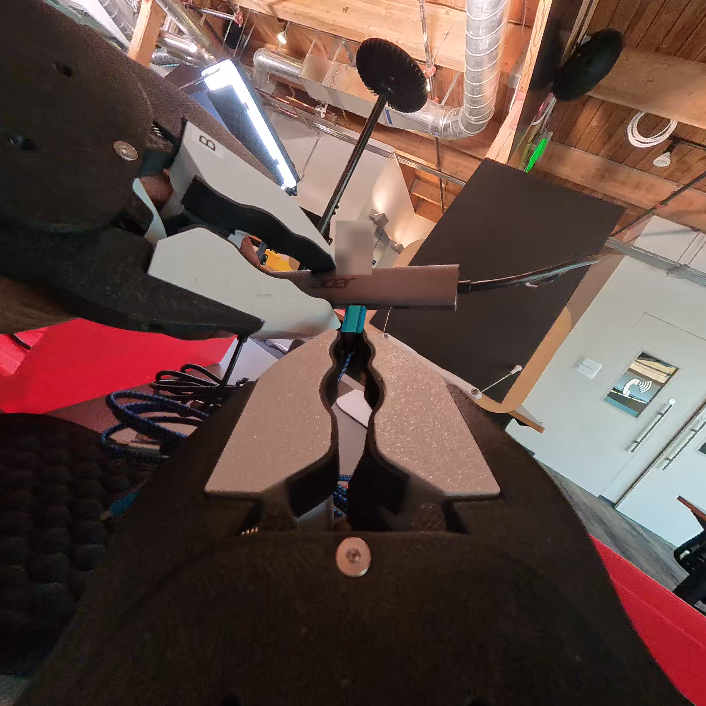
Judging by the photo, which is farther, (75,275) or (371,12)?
(371,12)

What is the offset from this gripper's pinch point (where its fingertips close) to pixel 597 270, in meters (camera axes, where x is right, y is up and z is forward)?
(3.685, 1.229, 4.315)

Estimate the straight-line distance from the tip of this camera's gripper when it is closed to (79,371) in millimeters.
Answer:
251

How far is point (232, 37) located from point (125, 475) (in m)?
6.250

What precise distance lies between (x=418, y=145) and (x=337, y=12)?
199.2 centimetres

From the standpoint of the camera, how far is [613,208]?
0.556 metres

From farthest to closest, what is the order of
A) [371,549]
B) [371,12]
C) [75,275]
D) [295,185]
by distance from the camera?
1. [371,12]
2. [295,185]
3. [75,275]
4. [371,549]

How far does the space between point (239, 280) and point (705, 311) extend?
557.1 centimetres

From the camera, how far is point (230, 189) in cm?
11.9

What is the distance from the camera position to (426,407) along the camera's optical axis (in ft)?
0.282

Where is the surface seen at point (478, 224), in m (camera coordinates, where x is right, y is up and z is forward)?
(0.252, 0.259, 0.597)

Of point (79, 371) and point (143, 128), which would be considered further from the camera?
point (79, 371)

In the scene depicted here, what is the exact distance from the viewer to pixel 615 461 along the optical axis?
3.985 meters

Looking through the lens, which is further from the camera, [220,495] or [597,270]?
[597,270]

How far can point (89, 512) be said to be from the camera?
18.6 cm

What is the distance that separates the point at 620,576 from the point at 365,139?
185.5 centimetres

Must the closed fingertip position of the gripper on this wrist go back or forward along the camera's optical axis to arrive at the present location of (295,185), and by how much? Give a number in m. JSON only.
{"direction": "forward", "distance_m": 0.670}

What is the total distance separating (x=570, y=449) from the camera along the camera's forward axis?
13.671 feet

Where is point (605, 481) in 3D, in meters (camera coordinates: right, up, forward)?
(3.434, -1.748, 4.029)

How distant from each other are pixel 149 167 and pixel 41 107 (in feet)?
0.097

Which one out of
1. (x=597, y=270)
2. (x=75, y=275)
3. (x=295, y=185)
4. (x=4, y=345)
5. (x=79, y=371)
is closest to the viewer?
(x=75, y=275)

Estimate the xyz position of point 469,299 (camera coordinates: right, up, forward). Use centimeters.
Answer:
(22.1, 10.2, 56.5)

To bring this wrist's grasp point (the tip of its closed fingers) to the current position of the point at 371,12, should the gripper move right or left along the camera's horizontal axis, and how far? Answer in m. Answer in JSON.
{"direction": "right", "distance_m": 0.181}

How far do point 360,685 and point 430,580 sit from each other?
16 mm

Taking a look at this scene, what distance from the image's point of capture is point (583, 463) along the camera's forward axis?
4.117 m

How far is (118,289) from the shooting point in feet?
0.275

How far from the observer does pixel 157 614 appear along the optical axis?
43 mm
